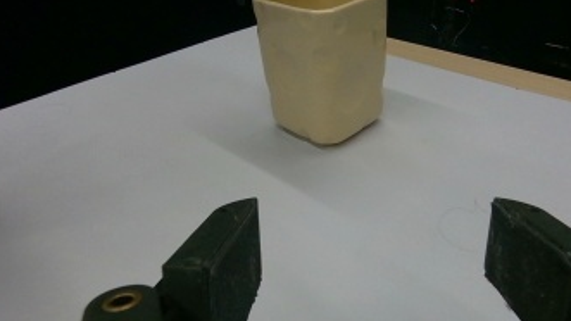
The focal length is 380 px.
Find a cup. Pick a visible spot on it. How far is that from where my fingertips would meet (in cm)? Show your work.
Where the fingertips would meet: pixel (372, 221), depth ≈ 11.2 cm
Cup: pixel (321, 30), depth ≈ 24.7 cm
Forward = object depth - fingertip depth = 24.7 - 11.2 = 13.5 cm
Right of the fingertips ≈ -2.3 cm
Down from the fingertips ≈ -11.8 cm
Straight-line distance = sqrt(forward^2 + right^2 + down^2) = sqrt(13.5^2 + (-2.3)^2 + (-11.8)^2) = 18.1 cm
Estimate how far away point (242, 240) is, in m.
0.083
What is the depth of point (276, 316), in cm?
19.8
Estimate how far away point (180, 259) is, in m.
0.069
